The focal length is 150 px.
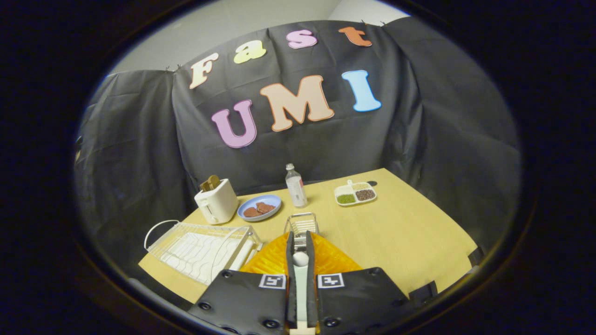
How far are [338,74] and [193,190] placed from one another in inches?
56.38

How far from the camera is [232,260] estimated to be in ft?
0.893

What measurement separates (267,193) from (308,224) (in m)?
0.450

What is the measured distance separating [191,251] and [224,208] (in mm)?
288

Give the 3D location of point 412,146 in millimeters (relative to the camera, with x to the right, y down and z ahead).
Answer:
(713, -194, 764)

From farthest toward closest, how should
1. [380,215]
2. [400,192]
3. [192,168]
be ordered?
[192,168]
[400,192]
[380,215]

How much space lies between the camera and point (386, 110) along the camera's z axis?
0.732m

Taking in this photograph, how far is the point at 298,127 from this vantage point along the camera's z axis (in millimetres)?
838

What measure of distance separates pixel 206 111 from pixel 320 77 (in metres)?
0.804

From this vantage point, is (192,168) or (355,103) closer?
(355,103)

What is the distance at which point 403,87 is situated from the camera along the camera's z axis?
2.184 ft

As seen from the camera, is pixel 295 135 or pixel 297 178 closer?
pixel 297 178

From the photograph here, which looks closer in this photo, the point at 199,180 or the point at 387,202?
the point at 387,202

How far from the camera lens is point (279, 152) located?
2.944ft

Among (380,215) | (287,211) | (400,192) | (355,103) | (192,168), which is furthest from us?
(192,168)

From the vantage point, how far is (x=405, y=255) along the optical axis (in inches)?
9.76

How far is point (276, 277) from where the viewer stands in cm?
6.6

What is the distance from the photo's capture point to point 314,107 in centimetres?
79.2

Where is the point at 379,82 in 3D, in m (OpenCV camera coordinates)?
(0.491, -0.650, 0.691)

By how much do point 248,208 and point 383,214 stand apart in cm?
57.7

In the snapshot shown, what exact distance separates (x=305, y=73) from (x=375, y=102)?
1.530ft

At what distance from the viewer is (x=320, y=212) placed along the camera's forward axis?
1.839 feet

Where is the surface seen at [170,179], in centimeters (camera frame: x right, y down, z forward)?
(-98.1, 5.2, 84.3)
